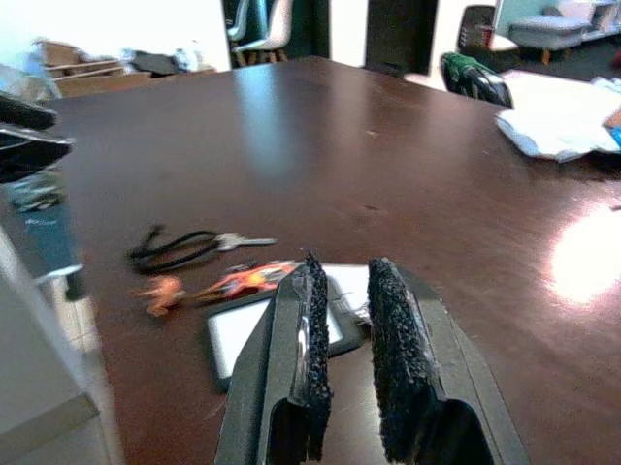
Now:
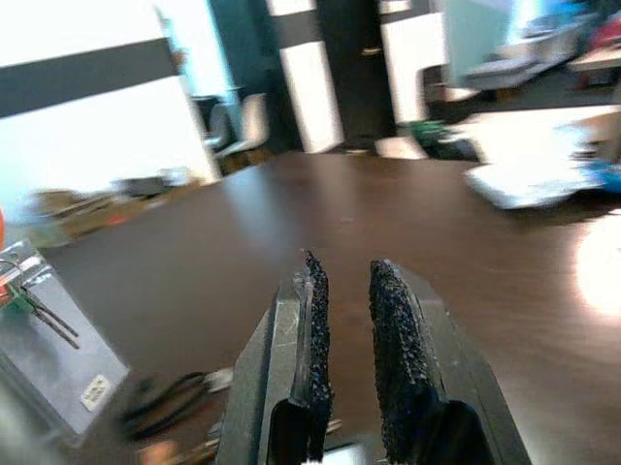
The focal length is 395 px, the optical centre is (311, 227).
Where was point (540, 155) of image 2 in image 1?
[576, 110]
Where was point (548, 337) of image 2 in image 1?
[538, 266]
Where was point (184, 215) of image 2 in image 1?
[201, 95]
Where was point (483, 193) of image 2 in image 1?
[507, 136]
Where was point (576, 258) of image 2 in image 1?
[581, 209]
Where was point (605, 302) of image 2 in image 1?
[597, 249]
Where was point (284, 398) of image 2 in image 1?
on the gripper
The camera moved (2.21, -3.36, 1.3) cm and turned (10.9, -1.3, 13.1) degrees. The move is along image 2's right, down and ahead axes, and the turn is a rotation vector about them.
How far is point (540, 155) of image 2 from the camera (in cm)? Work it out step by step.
Same point in image 1: (576, 110)
Lens distortion: small
Without the rotation = (576, 110) rotated by (-10.9, 1.3, -13.1) degrees = (551, 131)
Shift in y = 131 − 155 = -24 px
Pixels from centre = 131 − 227 = -96 px
Depth = (focal length × move down − pixels from centre × move ahead) ÷ shift = (395 × (-3.36) − (-96) × 1.3) ÷ (-24) = (-1327.2 − (-124.8)) ÷ (-24) = -1202.4 ÷ (-24) = 50.1 cm
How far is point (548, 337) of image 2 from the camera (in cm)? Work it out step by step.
Same point in image 1: (538, 266)
Lens distortion: small
Without the rotation = (538, 266) rotated by (-10.9, 1.3, -13.1) degrees = (568, 288)
Shift in y = 288 − 337 = -49 px
Pixels from centre = 288 − 227 = 61 px
Depth = (focal length × move down − pixels from centre × move ahead) ÷ shift = (395 × (-3.36) − 61 × 1.3) ÷ (-49) = (-1327.2 − 79.3) ÷ (-49) = -1406.5 ÷ (-49) = 28.7 cm
